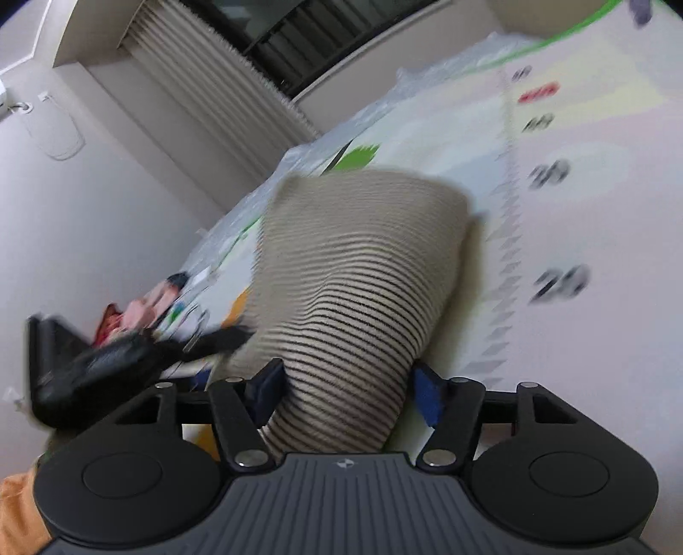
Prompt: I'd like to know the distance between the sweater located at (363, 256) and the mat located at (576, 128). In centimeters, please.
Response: 22.5 centimeters.

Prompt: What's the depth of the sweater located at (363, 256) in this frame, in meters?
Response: 0.139 meters.

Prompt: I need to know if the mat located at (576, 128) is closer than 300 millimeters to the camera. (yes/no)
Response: Yes.

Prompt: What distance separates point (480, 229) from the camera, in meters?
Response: 0.202 meters.

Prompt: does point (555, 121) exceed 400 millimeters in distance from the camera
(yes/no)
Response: No.

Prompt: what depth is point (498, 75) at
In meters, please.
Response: 0.370 meters.

